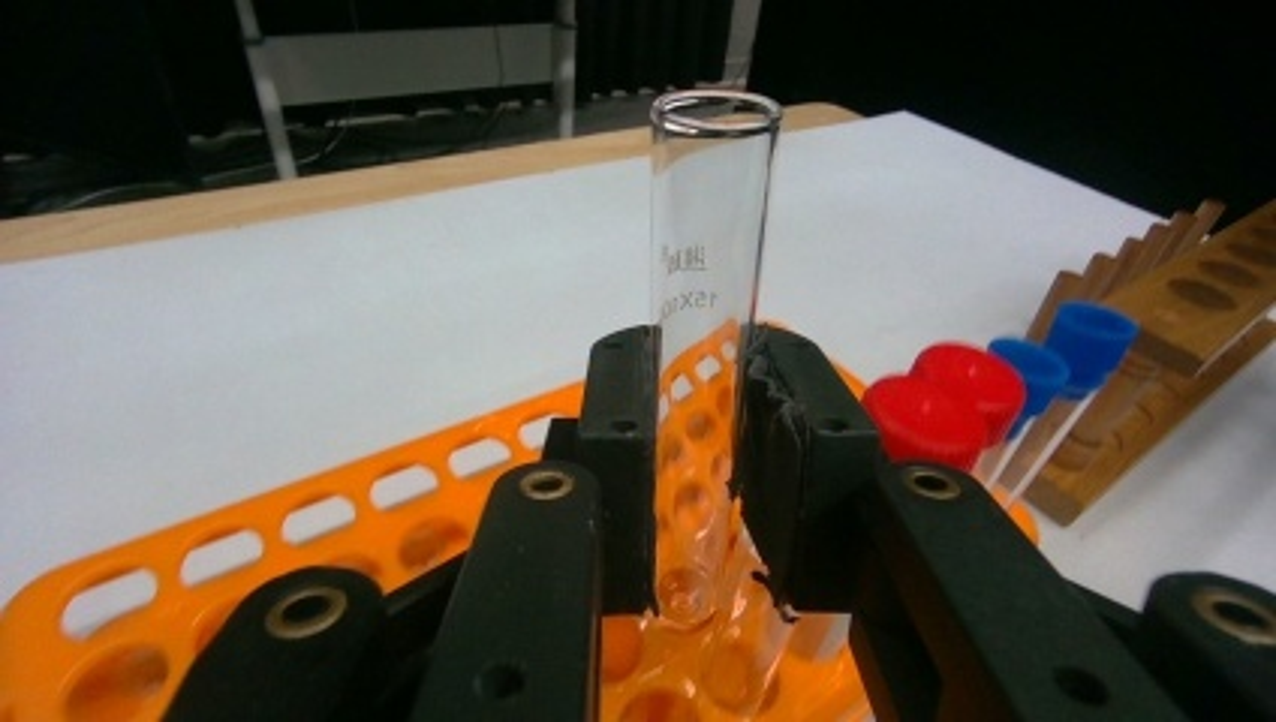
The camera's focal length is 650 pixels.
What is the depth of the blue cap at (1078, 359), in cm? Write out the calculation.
Physical size ~ 2.1 cm
Edges: (1063, 390), (1105, 307)
Size in pixels = sqrt((1105 - 1063)**2 + (390 - 307)**2) = 93 px
Distance = focal length * physical size / size in pixels = 650 * 2.1 / 93 = 14.7 cm
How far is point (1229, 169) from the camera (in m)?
0.839
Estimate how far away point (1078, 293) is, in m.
0.267
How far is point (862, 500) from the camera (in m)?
0.070
